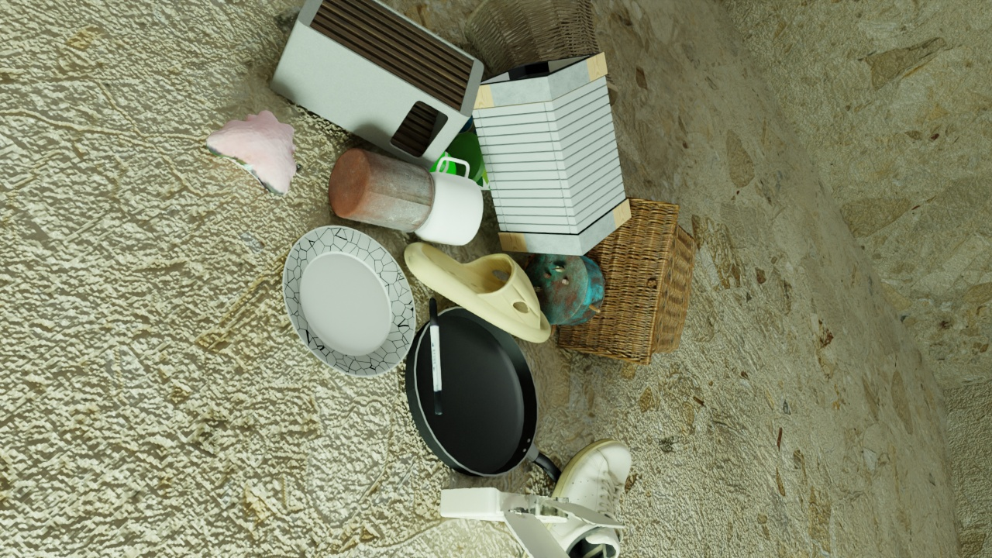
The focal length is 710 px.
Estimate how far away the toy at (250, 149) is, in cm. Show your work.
Edges: (209, 134), (289, 188)
True size ≈ 10.9 cm
Size in the image = √((289 - 209)² + (188 - 134)²) = 97 px
Depth = focal length × true size / size in the image = 710 × 10.9 / 97 = 79.8 cm
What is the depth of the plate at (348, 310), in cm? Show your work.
Edges: (348, 227), (348, 374)
True size ≈ 17.6 cm
Size in the image = 374 - 227 = 147 px
Depth = focal length × true size / size in the image = 710 × 17.6 / 147 = 85.0 cm
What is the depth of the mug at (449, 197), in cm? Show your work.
Edges: (465, 161), (443, 244)
True size ≈ 11.6 cm
Size in the image = √((465 - 443)² + (244 - 161)²) = 86 px
Depth = focal length × true size / size in the image = 710 × 11.6 / 86 = 95.8 cm
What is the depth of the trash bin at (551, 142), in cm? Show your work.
Edges: (536, 61), (568, 254)
True size ≈ 28.2 cm
Size in the image = √((568 - 536)² + (254 - 61)²) = 196 px
Depth = focal length × true size / size in the image = 710 × 28.2 / 196 = 102.2 cm
